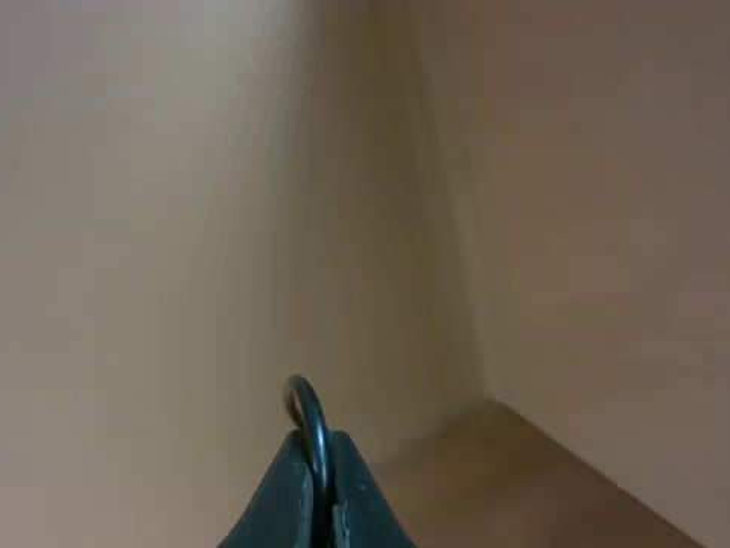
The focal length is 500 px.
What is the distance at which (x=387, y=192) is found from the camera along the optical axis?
618 mm

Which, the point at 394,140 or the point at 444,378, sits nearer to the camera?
the point at 394,140

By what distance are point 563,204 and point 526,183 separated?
0.150ft

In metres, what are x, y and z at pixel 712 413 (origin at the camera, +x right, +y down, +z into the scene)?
(0.305, 0.123, 0.462)

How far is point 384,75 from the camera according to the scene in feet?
1.863

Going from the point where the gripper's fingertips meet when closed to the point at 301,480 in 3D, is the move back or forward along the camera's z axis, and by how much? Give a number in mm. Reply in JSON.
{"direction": "back", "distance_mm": 23}

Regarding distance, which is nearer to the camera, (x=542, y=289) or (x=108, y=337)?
(x=108, y=337)

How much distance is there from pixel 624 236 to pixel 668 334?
9.7 cm

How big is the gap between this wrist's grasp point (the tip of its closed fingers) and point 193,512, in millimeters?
620

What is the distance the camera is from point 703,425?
47.4cm

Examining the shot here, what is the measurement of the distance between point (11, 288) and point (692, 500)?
0.704 meters

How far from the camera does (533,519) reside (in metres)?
0.608

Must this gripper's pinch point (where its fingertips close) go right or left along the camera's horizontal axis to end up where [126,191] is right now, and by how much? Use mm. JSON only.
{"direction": "left", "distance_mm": 226}

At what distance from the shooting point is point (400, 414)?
0.739 metres

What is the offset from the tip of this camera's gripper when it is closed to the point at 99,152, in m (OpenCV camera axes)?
(-0.243, -0.150, 0.350)

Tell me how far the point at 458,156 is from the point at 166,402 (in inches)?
17.50

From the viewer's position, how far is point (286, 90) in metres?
0.519

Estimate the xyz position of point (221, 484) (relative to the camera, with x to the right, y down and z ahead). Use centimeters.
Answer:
(-18.6, 27.2, 62.1)

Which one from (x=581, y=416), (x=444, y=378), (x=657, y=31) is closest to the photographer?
(x=657, y=31)

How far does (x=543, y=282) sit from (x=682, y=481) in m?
0.239

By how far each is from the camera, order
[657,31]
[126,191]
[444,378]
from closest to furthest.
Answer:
[657,31], [126,191], [444,378]

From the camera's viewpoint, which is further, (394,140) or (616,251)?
(394,140)

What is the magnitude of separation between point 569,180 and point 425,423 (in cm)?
43.6

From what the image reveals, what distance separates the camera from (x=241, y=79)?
1.614 ft

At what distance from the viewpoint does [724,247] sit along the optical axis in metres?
0.397

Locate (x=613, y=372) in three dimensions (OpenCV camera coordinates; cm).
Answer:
(25.9, 10.3, 54.1)

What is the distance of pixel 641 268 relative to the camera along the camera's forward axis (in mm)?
460
